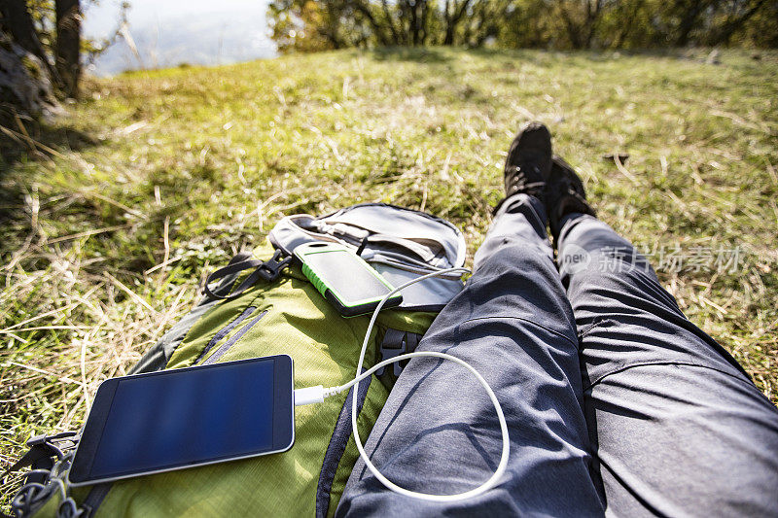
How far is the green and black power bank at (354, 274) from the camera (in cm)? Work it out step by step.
Edges: (292, 251), (402, 302)
Real span ≈ 16.6 cm
Apparent span = √((402 − 292)² + (302 − 251)²) = 121 px
Focal length ≈ 490 px
Distance = focal length × real span / apparent span = 490 × 16.6 / 121 = 67.2 cm
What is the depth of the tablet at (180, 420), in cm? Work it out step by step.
Edges: (81, 434), (294, 403)
Real span ≈ 22.3 cm
Apparent span = √((294 − 81)² + (434 − 403)²) = 215 px
Distance = focal length × real span / apparent span = 490 × 22.3 / 215 = 50.8 cm
